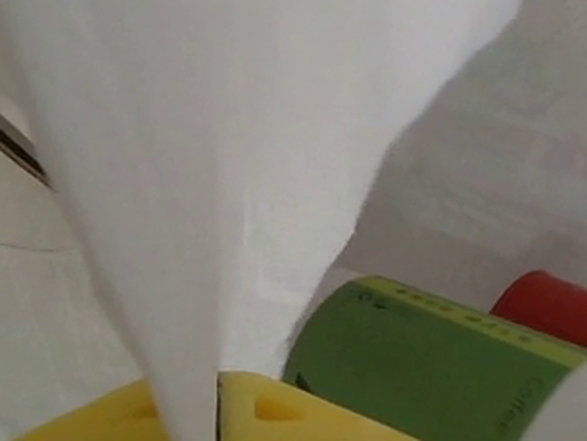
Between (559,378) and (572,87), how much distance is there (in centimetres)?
20.9

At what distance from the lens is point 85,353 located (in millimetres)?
216

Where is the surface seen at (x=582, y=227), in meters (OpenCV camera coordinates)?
(0.159, 0.002, 0.443)

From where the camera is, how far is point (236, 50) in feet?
0.585

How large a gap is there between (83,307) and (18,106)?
6.4cm

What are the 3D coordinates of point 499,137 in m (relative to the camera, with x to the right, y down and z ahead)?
(0.091, -0.038, 0.346)

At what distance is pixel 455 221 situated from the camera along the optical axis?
34.1cm

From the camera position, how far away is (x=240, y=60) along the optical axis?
0.180 metres

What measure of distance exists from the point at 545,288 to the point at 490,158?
3.43 inches

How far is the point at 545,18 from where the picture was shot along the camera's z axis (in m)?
0.343

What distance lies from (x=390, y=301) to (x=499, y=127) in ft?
0.404

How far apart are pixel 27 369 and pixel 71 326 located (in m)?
0.016

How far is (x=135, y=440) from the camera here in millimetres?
74

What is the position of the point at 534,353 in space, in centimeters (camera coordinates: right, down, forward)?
(6.7, 3.7, 22.7)

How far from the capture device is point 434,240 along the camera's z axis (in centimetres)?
33.4

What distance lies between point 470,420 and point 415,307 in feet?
0.154

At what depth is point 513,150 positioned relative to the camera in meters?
0.359

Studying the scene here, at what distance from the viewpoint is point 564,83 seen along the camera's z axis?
37.5 centimetres
